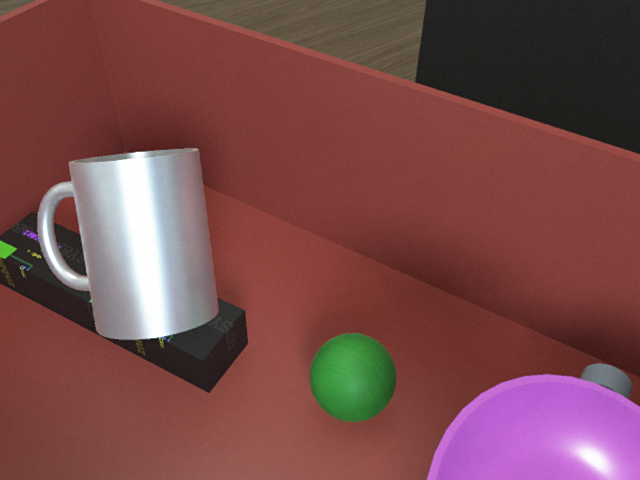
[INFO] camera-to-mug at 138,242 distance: 36.8 centimeters
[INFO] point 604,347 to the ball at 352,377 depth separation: 6.6 centimeters
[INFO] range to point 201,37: 49.2 centimeters
